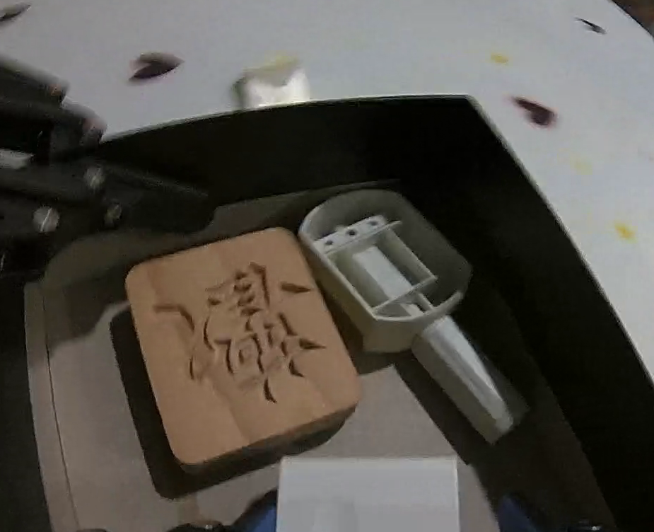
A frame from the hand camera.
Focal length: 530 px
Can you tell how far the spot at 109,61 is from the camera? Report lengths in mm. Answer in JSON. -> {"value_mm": 293}
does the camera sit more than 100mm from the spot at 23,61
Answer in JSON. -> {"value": true}
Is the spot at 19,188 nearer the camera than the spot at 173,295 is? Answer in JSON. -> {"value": true}
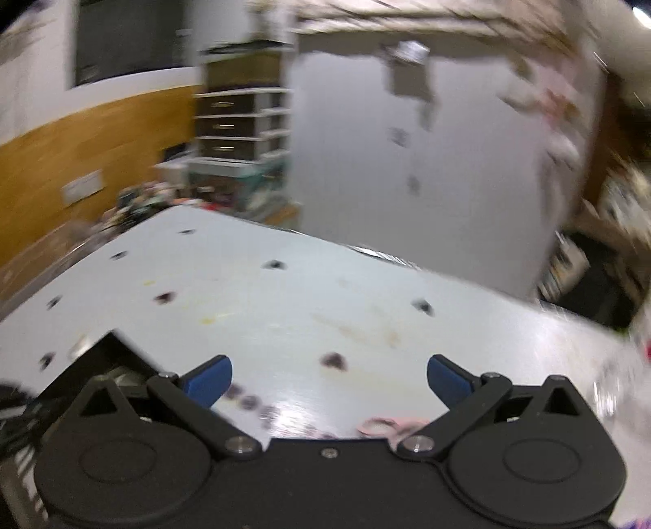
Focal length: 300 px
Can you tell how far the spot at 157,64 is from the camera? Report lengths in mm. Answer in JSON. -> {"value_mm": 972}
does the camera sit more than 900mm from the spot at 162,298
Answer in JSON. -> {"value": false}
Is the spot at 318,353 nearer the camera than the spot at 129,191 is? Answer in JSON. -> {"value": true}
